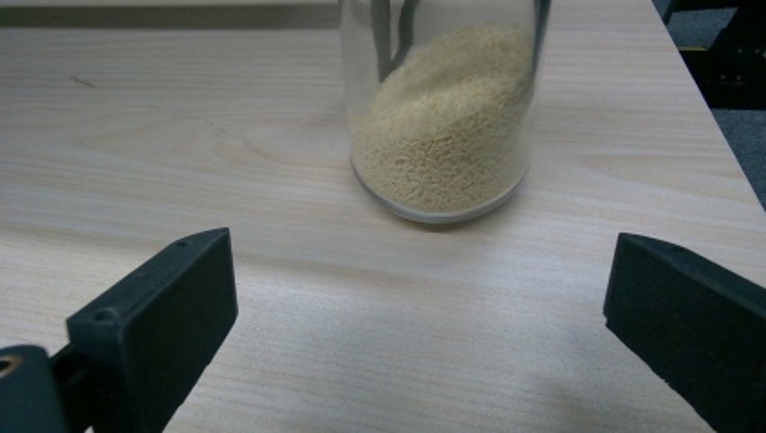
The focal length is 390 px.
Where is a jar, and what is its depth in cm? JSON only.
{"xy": [443, 55], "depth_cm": 15.9}
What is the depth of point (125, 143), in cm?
28.3
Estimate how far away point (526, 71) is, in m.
0.170
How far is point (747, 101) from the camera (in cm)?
86.7
